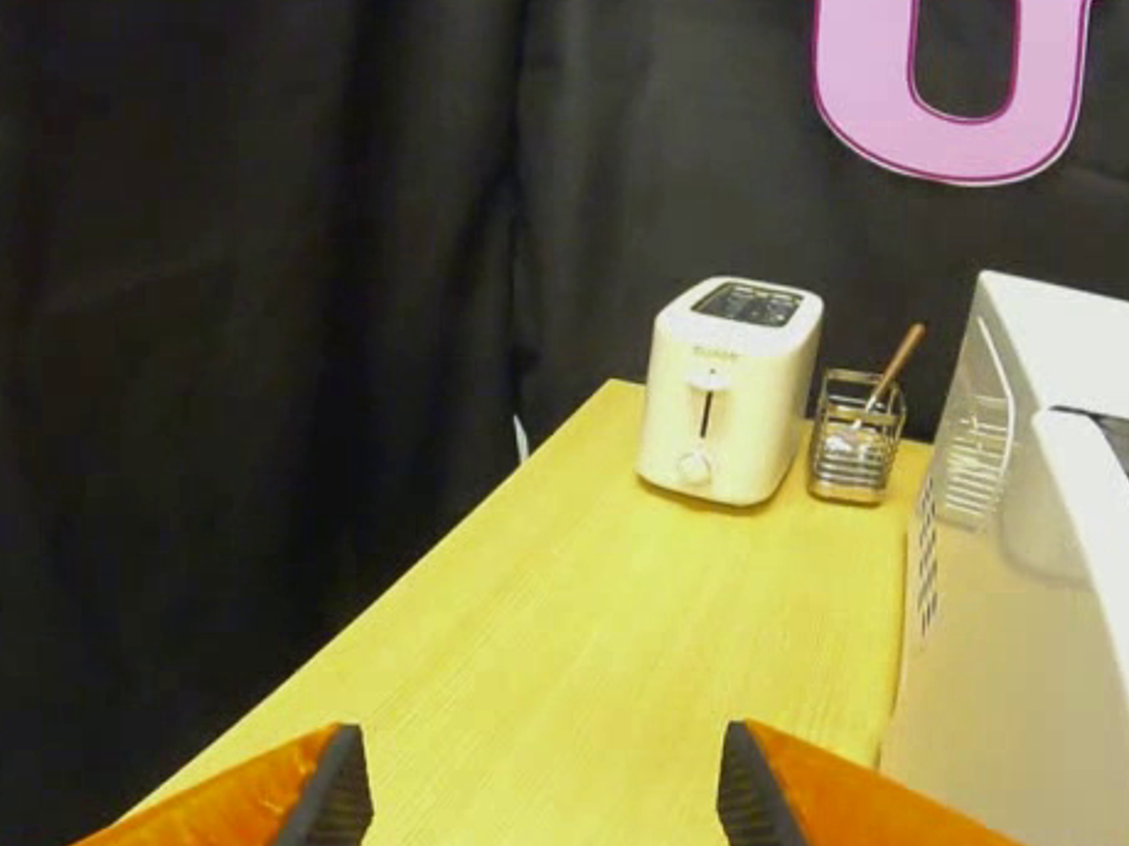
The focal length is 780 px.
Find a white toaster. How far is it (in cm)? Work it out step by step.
Location: (729, 389)
Edge pixels: (646, 376), (800, 405)
Size in pixels = √((800 - 646)² + (405 - 376)²) = 157 px
Physical size ≈ 12.9 cm
Depth = focal length × physical size / size in pixels = 780 × 12.9 / 157 = 64.1 cm
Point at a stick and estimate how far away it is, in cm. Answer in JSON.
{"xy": [903, 355], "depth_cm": 72.7}
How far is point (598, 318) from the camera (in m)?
0.901
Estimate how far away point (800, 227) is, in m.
0.783
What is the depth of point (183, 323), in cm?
54.1
